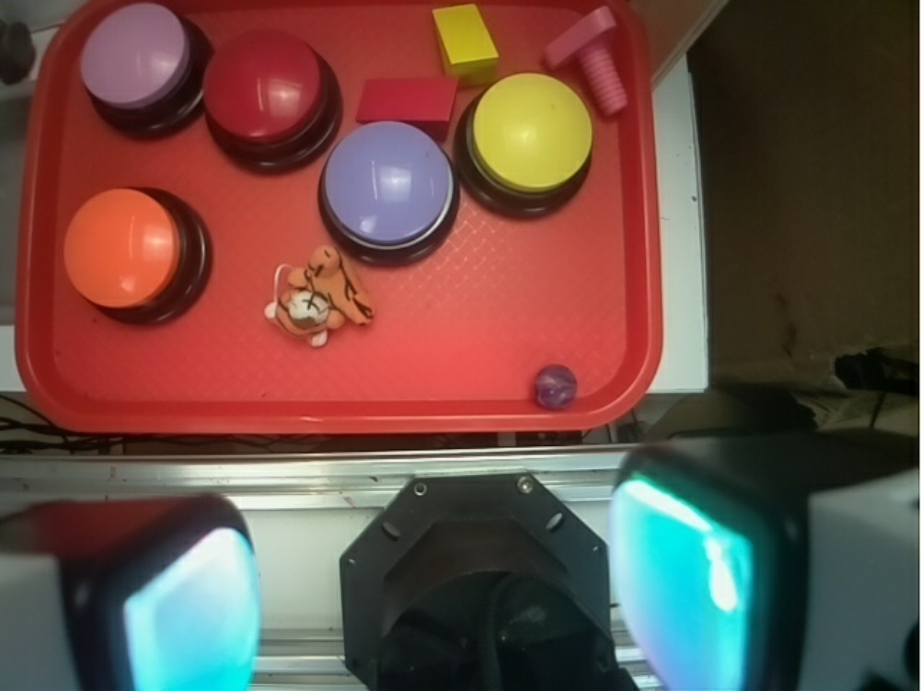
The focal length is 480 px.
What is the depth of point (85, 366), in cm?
28.8
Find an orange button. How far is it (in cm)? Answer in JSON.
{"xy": [127, 252], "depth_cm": 25.8}
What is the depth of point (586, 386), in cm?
29.4
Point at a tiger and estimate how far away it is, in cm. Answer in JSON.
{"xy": [318, 295], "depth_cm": 26.5}
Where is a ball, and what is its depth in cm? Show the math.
Position in the image: (557, 383)
Edges: (555, 364), (555, 409)
Size in the image = 409 - 364 = 45 px
Real size ≈ 2.6 cm
Depth = focal length · real size / size in the image = 480 · 2.6 / 45 = 27.7 cm
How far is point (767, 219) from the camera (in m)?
0.294
